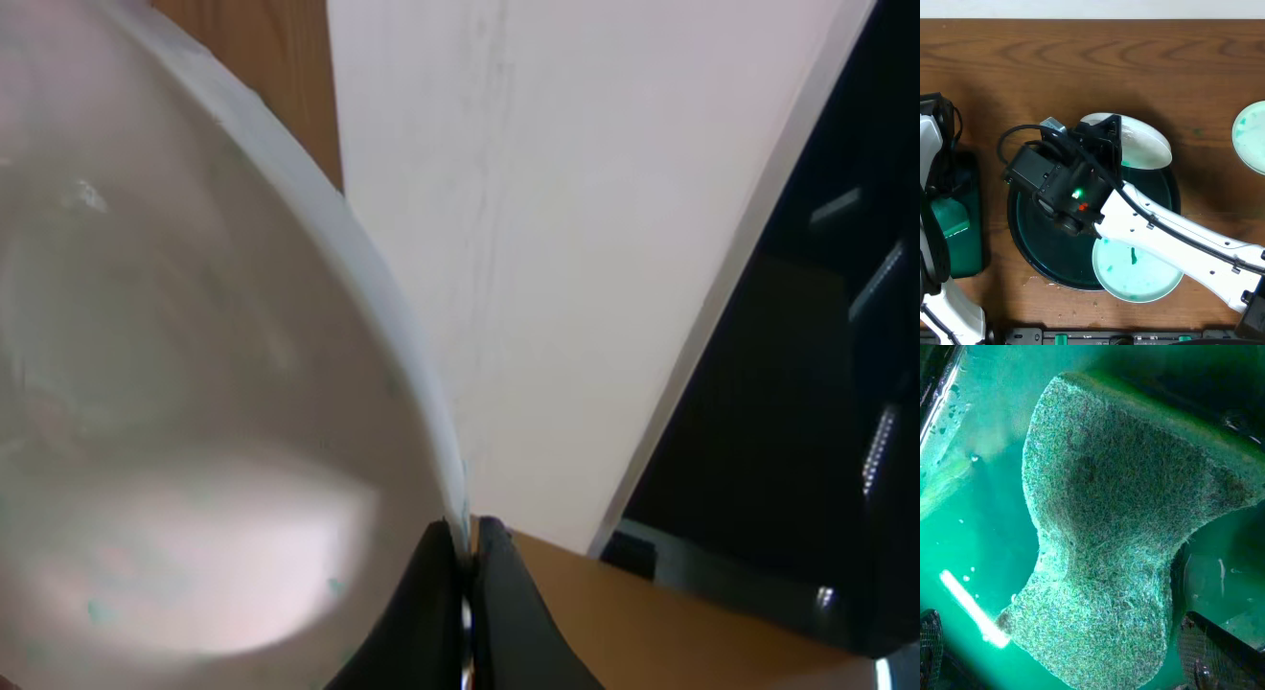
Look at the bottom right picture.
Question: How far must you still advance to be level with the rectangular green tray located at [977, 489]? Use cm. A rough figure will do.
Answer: ~7 centimetres

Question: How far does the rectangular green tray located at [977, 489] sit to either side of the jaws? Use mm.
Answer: left by 39 millimetres

